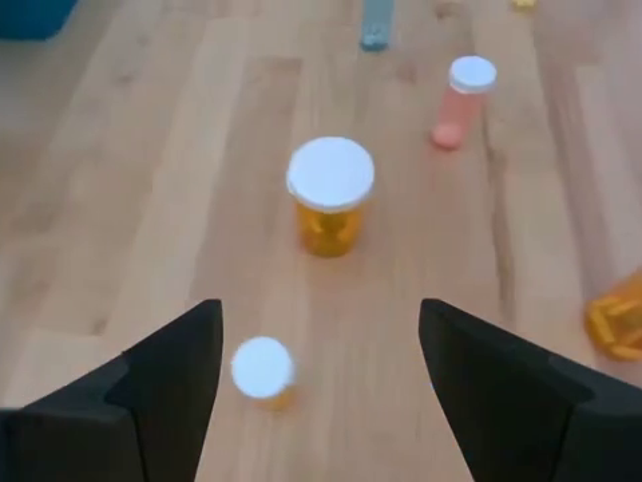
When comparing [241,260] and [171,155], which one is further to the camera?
[171,155]

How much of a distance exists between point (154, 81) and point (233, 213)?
153 millimetres

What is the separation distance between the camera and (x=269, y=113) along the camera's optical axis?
33.5 centimetres

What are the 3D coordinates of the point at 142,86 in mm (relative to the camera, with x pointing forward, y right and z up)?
(350, -149, 129)

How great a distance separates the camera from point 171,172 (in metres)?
0.308

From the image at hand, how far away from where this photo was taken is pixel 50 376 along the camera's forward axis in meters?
0.238

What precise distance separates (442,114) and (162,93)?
0.219 m

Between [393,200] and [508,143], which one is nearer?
[393,200]

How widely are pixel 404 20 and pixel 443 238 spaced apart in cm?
21.7

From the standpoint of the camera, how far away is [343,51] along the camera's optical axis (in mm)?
368

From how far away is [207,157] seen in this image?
12.38 inches

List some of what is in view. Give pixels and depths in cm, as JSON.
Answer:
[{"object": "small amber bottle", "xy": [262, 371], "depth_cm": 18.3}, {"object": "pink bottle", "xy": [458, 99], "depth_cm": 27.6}]

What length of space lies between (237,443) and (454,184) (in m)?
0.214

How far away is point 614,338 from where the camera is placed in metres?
0.241

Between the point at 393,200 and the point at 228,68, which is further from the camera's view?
the point at 228,68

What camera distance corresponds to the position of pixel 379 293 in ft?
0.870

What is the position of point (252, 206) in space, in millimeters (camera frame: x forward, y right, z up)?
(294, -48, 23)

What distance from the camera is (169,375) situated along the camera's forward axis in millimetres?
69
